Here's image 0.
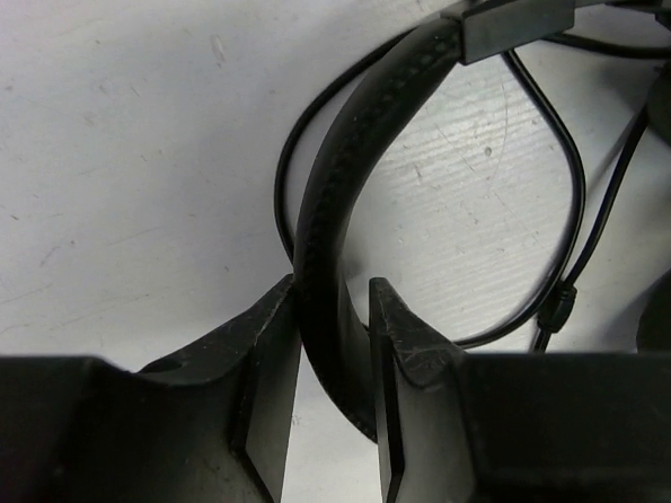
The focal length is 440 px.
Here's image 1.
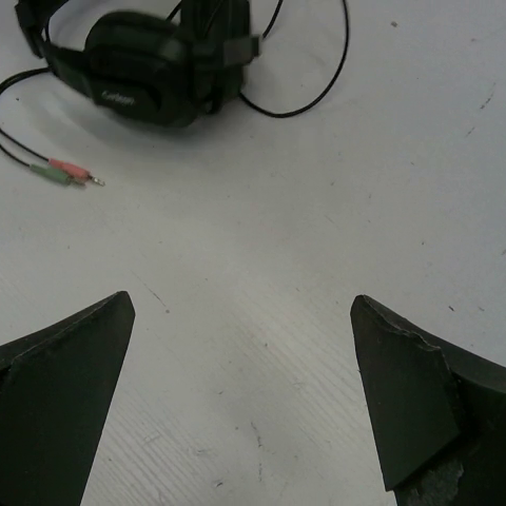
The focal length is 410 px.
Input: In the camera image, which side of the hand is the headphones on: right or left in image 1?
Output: Left.
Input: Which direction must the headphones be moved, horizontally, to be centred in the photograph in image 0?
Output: Left.
